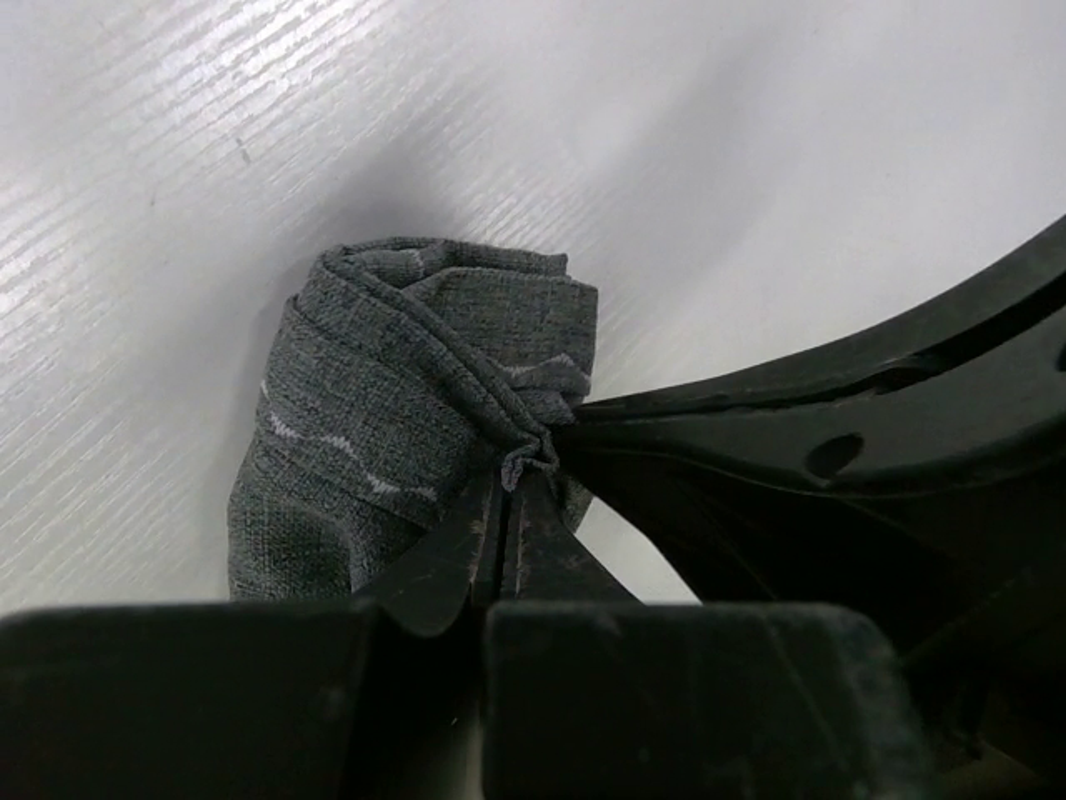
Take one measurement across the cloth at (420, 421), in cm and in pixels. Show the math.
Real span ≈ 6.1 cm
Edges: (257, 415), (547, 427)
Span in pixels = √((547 − 257)² + (427 − 415)²) = 290 px
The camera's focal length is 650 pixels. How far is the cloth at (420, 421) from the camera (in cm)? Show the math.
Depth = focal length × real span ÷ span in pixels = 650 × 6.1 ÷ 290 = 13.7 cm
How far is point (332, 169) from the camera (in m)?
0.144
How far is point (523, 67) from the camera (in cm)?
16.0
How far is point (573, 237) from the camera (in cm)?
18.0
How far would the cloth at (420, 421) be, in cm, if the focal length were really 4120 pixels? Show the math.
Depth = focal length × real span ÷ span in pixels = 4120 × 6.1 ÷ 290 = 86.7 cm
